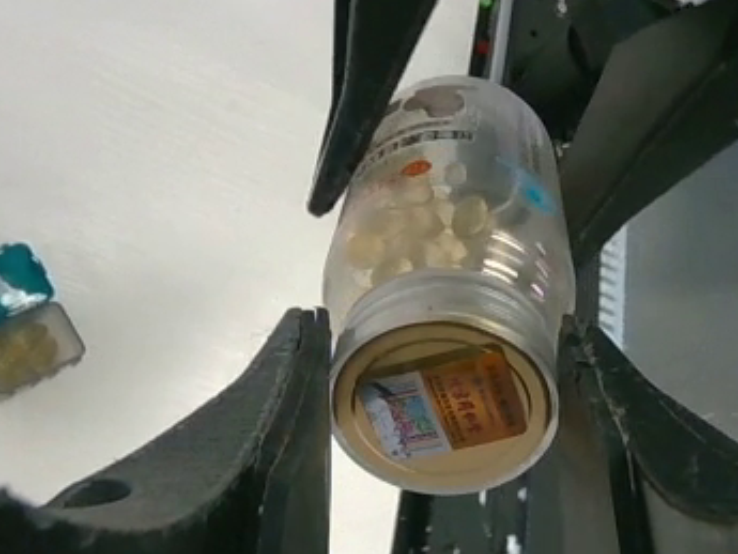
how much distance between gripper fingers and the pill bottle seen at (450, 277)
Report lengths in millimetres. 14 millimetres
